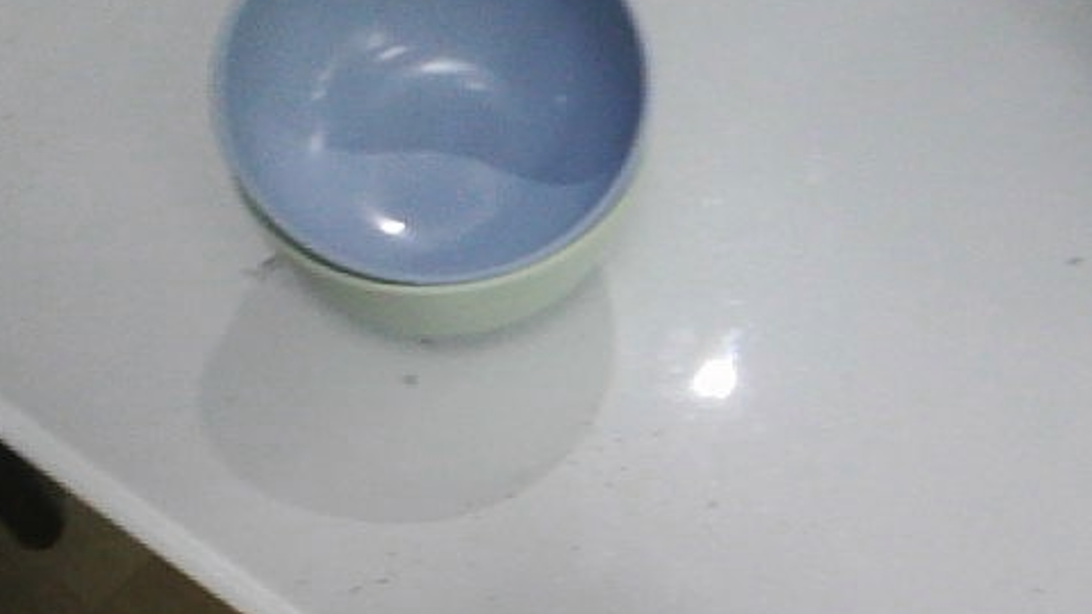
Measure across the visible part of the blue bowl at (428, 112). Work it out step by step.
Actual size ≈ 13.1 cm
Opposite edges: (217, 118), (640, 118)
Size in pixels = 640 - 217 = 423 px
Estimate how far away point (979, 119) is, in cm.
44.7
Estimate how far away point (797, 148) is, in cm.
43.9
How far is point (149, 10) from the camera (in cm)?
47.3
